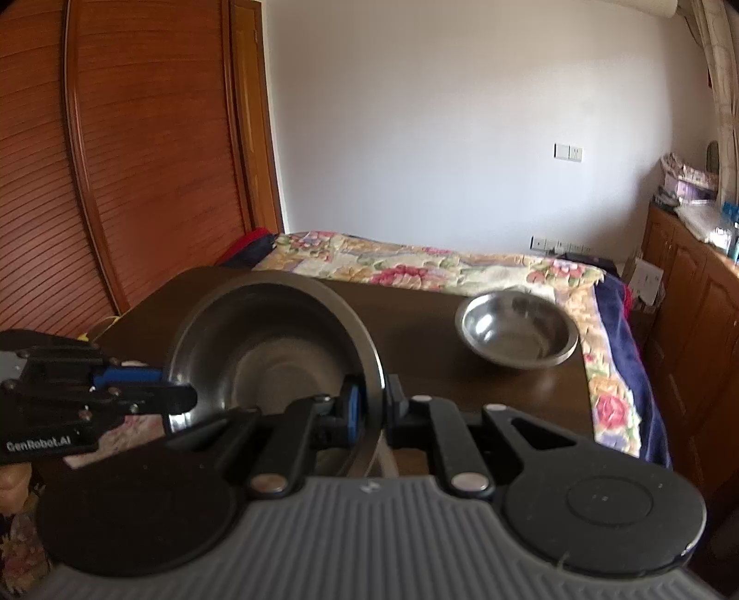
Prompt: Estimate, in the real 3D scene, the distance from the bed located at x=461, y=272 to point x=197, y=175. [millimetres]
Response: Looks like 1047 mm.

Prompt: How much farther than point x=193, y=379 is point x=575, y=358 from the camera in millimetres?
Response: Estimated 150 mm.

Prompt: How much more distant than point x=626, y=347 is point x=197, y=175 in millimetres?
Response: 219 mm, approximately.

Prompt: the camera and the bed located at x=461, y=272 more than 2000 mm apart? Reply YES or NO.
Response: NO

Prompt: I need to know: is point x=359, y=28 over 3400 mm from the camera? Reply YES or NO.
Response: NO

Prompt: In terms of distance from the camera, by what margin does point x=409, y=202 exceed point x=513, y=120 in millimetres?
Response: 496 mm farther.

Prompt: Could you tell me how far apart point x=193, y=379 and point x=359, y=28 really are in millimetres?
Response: 2192 mm

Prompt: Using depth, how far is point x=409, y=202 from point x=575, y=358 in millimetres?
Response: That's roughly 1892 mm.

